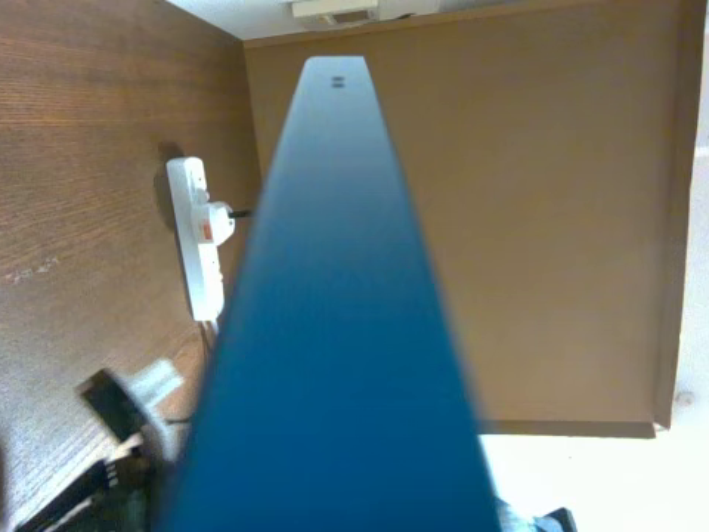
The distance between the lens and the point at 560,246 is 925mm.
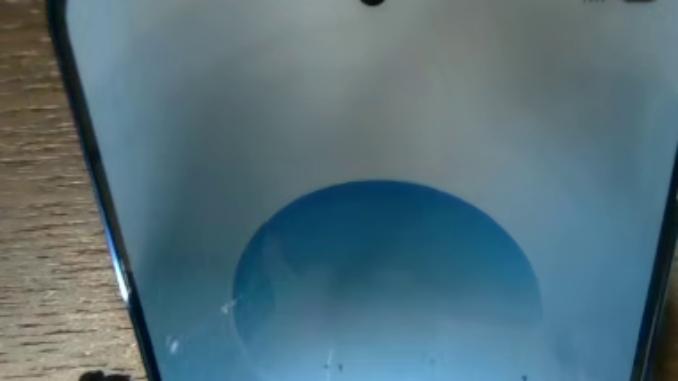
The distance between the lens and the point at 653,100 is 63mm.
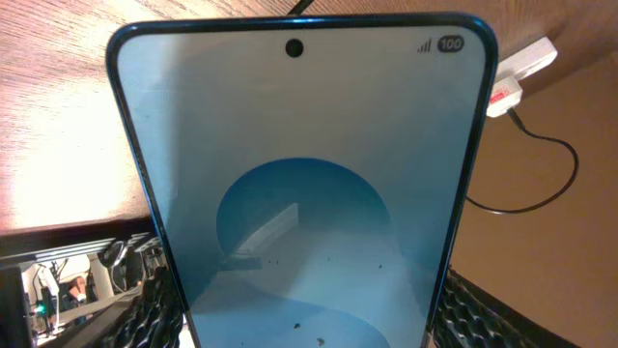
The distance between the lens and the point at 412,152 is 67mm.
